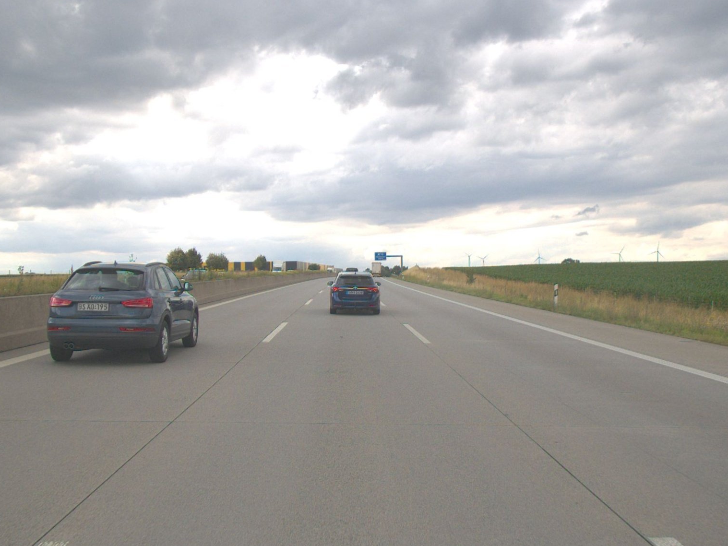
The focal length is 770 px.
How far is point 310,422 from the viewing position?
7817mm

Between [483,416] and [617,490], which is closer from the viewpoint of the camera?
[617,490]

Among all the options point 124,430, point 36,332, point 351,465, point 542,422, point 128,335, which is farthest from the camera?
point 128,335

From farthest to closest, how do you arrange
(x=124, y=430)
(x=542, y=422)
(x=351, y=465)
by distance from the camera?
(x=542, y=422), (x=124, y=430), (x=351, y=465)

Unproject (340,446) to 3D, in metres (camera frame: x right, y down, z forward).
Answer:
(-0.21, 1.46, 6.83)

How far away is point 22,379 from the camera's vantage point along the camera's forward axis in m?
10.4

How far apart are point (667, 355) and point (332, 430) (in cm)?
949

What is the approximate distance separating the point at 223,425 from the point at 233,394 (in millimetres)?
1913

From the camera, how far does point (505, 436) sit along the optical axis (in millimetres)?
7277

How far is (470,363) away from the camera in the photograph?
42.3 ft

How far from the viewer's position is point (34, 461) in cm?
613

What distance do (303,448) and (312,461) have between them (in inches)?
17.9

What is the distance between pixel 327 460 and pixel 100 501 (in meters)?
1.82

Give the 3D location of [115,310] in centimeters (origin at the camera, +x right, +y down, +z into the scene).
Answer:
(-322, 46, 1005)

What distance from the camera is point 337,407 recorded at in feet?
28.7

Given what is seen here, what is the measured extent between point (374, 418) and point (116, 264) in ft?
15.1

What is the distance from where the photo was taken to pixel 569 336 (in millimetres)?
19047

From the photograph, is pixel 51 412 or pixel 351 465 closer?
pixel 351 465

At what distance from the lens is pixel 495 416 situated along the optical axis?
833 cm

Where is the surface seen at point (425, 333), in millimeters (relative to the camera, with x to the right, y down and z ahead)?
(1556, 1447, 19521)

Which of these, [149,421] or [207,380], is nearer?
[149,421]

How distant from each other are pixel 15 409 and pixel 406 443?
14.1 ft

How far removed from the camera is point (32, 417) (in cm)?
795
